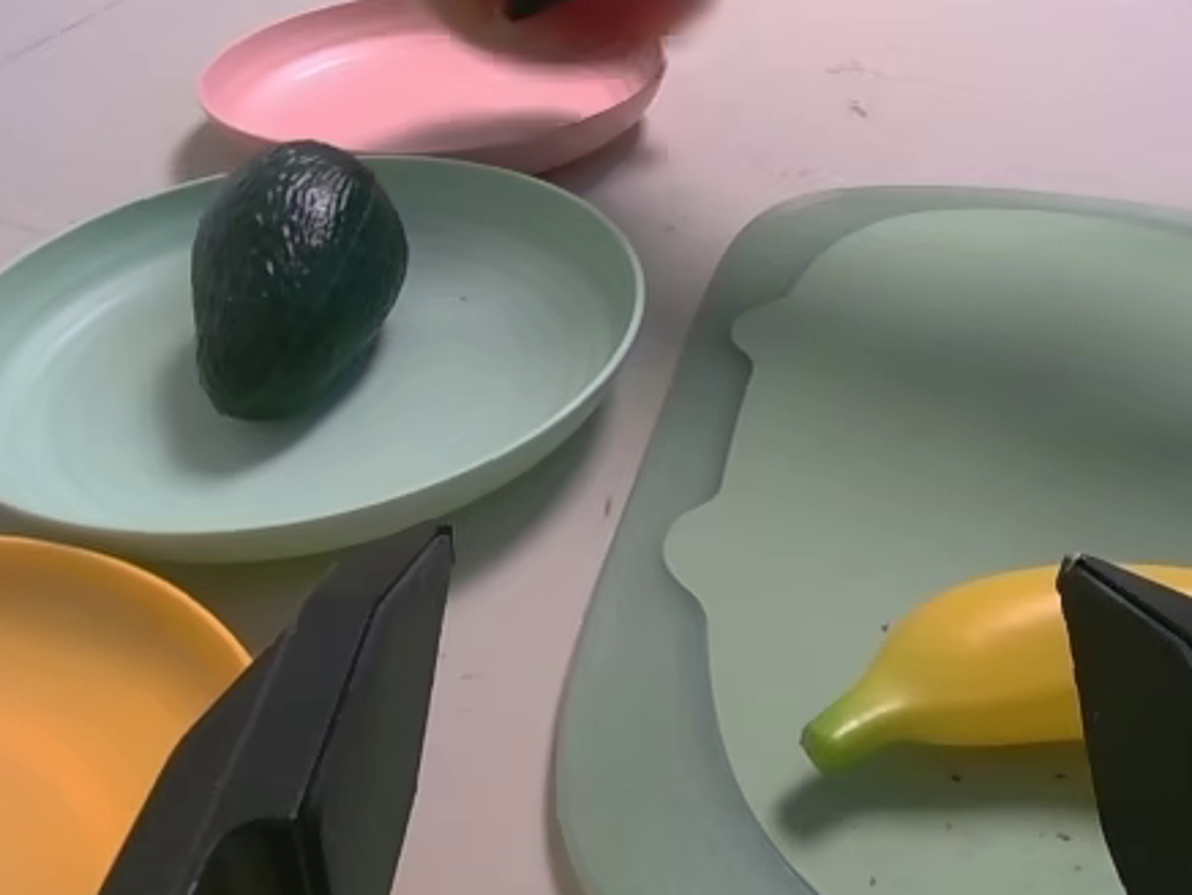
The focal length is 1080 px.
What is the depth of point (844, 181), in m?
0.416
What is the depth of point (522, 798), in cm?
21.4
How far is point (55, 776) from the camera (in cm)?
21.4
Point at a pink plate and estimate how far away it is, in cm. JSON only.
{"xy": [361, 77], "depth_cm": 48.5}
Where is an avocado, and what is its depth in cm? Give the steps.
Location: (301, 244)
Opposite edges: (300, 143), (300, 413)
Span in the image = 413 - 143 = 270 px
True span ≈ 7.6 cm
Depth = focal length * true span / span in the image = 1080 * 7.6 / 270 = 30.4 cm
